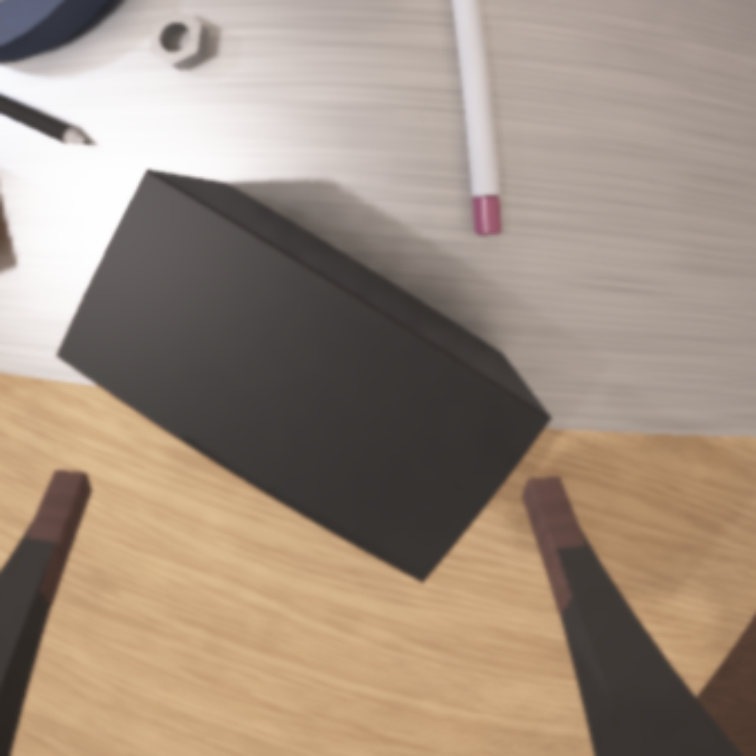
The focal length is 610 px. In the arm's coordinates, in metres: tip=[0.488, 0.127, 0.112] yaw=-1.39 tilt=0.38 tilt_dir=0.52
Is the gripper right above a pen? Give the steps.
Pen: pixel (473, 63)
Where the gripper would land: (318, 455)
Gap right in the image: about 0.044 m
Gap up in the image: about 0.116 m
Image right, in the arm's axes = (cos(yaw), sin(yaw)) = (cos(-1.39), sin(-1.39)) = (0.180, -0.984)
Image up, in the arm's axes = (-sin(yaw), cos(yaw)) = (0.984, 0.180)
Move = gap right * image right + gap up * image up = 0.044 * (0.180, -0.984) + 0.116 * (0.984, 0.180) = (0.122, -0.022) m
Goal = tip + move = (0.488, 0.127) + (0.122, -0.022) = (0.610, 0.105) m
Distance to move = sqrt(0.122^2 + (-0.022)^2) = 0.124 m
Lined up (within 0.02 m)? 0.124 >= 0.02, so no
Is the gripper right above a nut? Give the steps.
Nut: pixel (171, 30)
Where the gripper would land: (318, 455)
Gap right in the image: about -0.067 m
Gap up in the image: about 0.132 m
Image right, in the arm's axes = (cos(yaw), sin(yaw)) = (cos(-1.39), sin(-1.39)) = (0.180, -0.984)
Image up, in the arm's axes = (-sin(yaw), cos(yaw)) = (0.984, 0.180)
Move = gap right * image right + gap up * image up = -0.067 * (0.180, -0.984) + 0.132 * (0.984, 0.180) = (0.118, 0.090) m
Goal = tip + move = (0.488, 0.127) + (0.118, 0.090) = (0.606, 0.217) m
Distance to move = sqrt(0.118^2 + 0.090^2) = 0.148 m
Lined up (within 0.02 m)? 0.148 >= 0.02, so no
